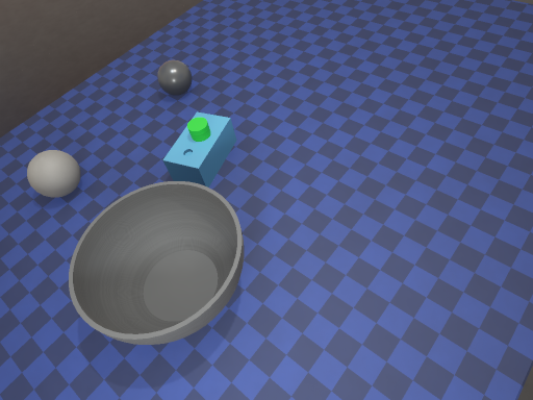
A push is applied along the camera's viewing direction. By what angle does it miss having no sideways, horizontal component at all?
38 degrees
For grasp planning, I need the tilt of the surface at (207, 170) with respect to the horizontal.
90 degrees
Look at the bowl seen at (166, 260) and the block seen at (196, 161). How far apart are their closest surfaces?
5.7 cm
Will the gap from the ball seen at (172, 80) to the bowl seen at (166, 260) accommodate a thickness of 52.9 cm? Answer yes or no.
no
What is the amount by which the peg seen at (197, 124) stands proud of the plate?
1.9 cm
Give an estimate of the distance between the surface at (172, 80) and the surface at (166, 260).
31.1 cm
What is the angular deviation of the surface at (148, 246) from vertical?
40 degrees
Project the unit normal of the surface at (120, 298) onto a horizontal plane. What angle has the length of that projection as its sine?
52 degrees
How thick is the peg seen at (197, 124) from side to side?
2.8 cm
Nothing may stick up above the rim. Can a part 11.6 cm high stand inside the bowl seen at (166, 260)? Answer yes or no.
no
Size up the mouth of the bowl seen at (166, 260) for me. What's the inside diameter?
16.7 cm
